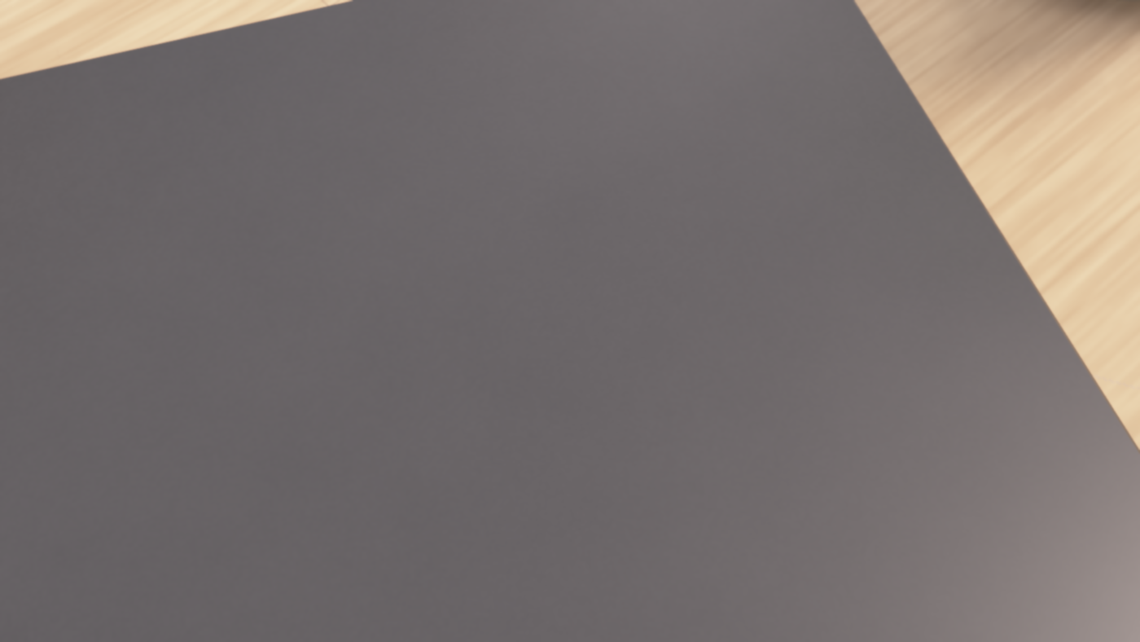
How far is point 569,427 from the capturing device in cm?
18.0

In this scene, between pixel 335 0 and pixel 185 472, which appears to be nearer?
pixel 185 472

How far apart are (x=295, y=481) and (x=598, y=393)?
4.0cm

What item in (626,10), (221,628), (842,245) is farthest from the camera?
(626,10)

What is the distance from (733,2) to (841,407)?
0.259 feet

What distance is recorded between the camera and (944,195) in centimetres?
20.0

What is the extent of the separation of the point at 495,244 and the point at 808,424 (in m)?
0.05

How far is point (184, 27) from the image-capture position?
278mm

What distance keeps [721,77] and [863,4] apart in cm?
7.1

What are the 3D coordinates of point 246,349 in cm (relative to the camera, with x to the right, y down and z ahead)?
(-4.4, 0.4, 18.9)

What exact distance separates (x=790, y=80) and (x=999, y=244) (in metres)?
0.04

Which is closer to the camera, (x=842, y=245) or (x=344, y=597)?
(x=344, y=597)

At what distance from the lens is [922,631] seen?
16.1cm

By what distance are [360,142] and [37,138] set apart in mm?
50

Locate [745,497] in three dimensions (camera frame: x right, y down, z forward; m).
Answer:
(0.022, 0.022, 0.173)

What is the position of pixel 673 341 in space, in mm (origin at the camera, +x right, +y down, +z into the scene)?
(14, 3, 187)

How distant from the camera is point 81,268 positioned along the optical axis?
0.652ft

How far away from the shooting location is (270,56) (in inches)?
8.79

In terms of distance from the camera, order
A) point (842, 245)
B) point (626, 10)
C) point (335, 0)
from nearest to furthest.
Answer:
point (842, 245) → point (626, 10) → point (335, 0)

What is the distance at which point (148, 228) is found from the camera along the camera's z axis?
0.665 ft

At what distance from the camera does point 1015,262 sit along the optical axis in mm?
193

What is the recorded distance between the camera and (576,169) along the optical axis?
0.677ft

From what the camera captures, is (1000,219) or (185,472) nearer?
(185,472)
